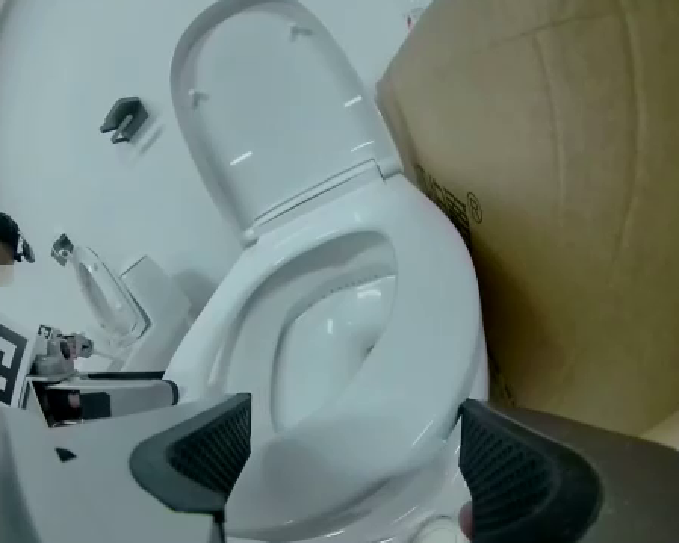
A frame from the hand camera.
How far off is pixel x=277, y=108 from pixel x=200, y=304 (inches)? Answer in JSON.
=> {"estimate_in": 44}
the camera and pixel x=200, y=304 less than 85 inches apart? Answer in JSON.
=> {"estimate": true}
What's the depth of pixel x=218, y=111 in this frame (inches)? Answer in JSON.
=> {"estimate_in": 17}
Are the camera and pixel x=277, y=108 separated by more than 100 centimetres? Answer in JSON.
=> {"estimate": false}
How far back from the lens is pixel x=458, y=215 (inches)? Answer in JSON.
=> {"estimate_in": 11}
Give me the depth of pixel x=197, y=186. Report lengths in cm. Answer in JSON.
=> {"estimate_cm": 79}
